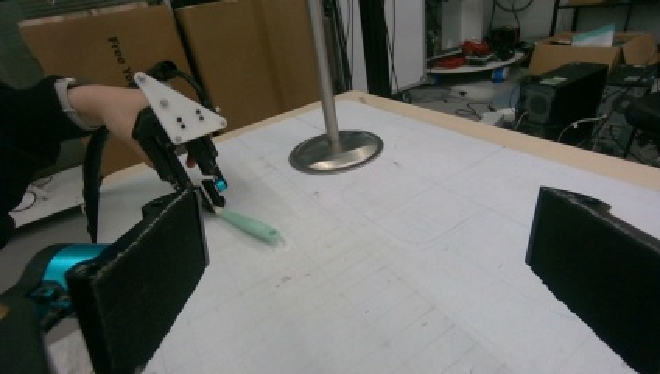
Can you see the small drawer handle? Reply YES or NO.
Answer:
NO
